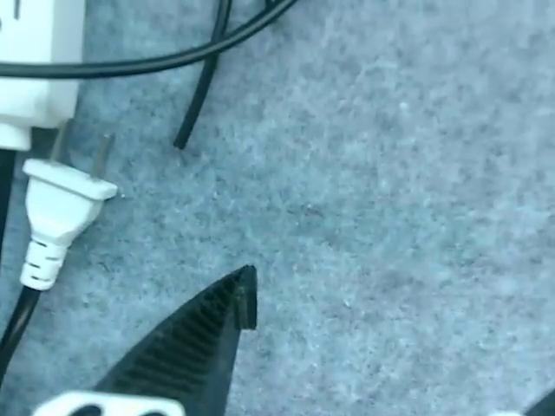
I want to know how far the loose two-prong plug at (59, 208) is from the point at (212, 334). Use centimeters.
6.0 cm

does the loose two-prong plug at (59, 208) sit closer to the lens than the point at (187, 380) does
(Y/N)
N

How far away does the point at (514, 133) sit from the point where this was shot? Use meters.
0.123 m

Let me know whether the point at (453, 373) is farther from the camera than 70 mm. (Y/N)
Y

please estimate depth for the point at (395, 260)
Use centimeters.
12.8 cm

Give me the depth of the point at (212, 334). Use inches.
3.8 in

